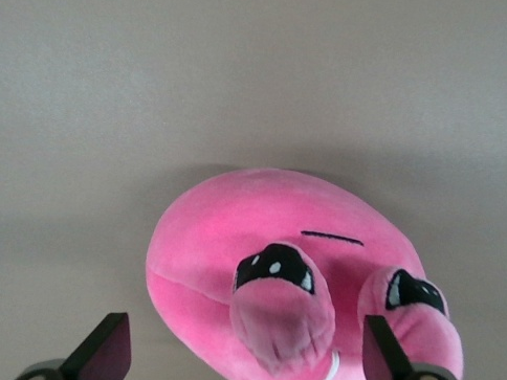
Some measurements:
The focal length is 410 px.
fingertip aim correction toward the toy located at x=278, y=244	right: 1 cm and up: 3 cm
gripper advance to level with the toy located at x=278, y=244	3 cm
